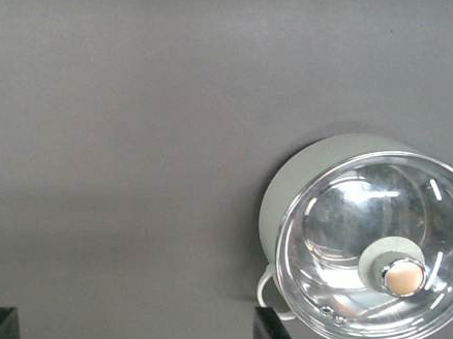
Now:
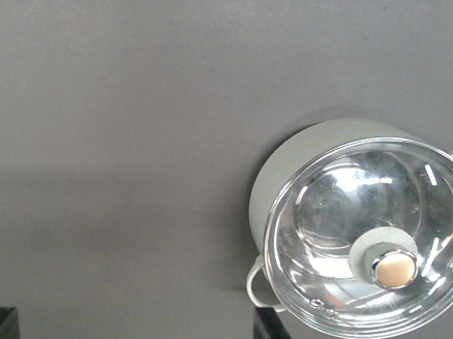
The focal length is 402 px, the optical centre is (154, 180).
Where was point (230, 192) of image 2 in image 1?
[240, 203]
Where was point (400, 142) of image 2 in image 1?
[407, 156]
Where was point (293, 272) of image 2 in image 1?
[302, 282]
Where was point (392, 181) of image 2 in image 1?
[398, 194]
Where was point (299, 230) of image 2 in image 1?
[307, 242]
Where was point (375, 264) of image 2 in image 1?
[385, 272]
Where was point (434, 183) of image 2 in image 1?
[439, 197]
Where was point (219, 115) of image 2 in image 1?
[232, 128]
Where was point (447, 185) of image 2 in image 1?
[451, 198]
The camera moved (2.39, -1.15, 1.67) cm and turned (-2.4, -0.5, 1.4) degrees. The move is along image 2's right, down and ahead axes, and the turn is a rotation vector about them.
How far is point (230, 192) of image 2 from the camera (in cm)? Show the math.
In image 1: (240, 203)
Lens distortion: small
Corrected for the turn = (240, 203) rotated by (2.4, 0.5, -1.4) degrees = (244, 184)
Shift in x = 244 - 230 = 14 px
Pixels from centre = 244 - 154 = 90 px
Depth = (focal length * move right - pixels from centre * move ahead) / shift = (402 * 2.39 - 90 * 1.67) / 14 = (960.78 - 150.3) / 14 = 810.48 / 14 = 57.9 cm
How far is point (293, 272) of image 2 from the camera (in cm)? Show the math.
In image 1: (302, 282)
Lens distortion: small
Corrected for the turn = (302, 282) rotated by (2.4, 0.5, -1.4) degrees = (307, 261)
Shift in x = 307 - 293 = 14 px
Pixels from centre = 307 - 154 = 153 px
Depth = (focal length * move right - pixels from centre * move ahead) / shift = (402 * 2.39 - 153 * 1.67) / 14 = (960.78 - 255.51) / 14 = 705.27 / 14 = 50.4 cm
